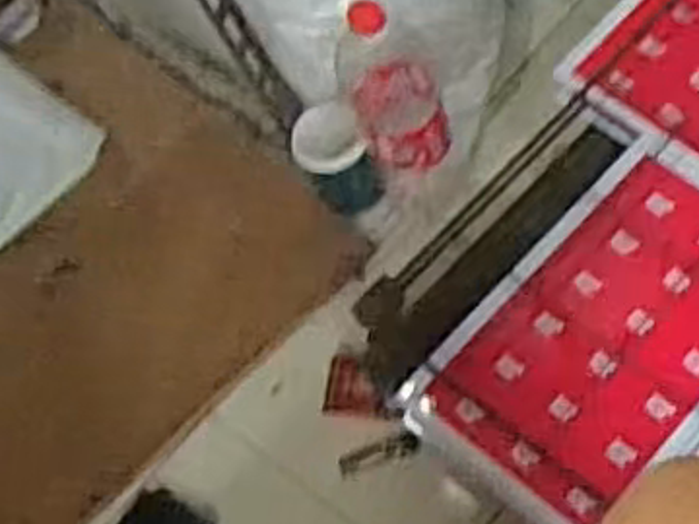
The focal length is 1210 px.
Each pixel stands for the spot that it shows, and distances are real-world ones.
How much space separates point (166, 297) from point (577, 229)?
1.563 feet

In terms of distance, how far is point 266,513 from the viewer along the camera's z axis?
121.2 centimetres

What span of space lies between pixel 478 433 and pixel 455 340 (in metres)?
0.102

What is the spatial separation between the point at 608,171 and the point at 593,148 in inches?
1.18

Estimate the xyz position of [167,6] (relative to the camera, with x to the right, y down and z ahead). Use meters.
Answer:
(-0.192, -0.284, 1.447)

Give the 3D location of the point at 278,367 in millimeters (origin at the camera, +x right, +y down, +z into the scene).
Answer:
(-67, 109, 1290)

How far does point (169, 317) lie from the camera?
1331mm

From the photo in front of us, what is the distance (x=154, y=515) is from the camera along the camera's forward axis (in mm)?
1241

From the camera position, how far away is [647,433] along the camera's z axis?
0.958m

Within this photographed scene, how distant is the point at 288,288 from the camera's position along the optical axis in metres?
1.319

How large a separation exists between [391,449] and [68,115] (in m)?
0.544

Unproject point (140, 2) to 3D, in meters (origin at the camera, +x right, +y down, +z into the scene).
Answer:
(-0.228, -0.297, 1.498)

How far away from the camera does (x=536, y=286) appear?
1.061 metres

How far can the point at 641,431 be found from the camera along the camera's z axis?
3.148ft

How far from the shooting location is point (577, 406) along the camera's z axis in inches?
38.95

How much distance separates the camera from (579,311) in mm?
1034

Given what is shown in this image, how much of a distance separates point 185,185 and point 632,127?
1.716 ft

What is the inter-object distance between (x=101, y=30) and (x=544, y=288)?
0.702 m
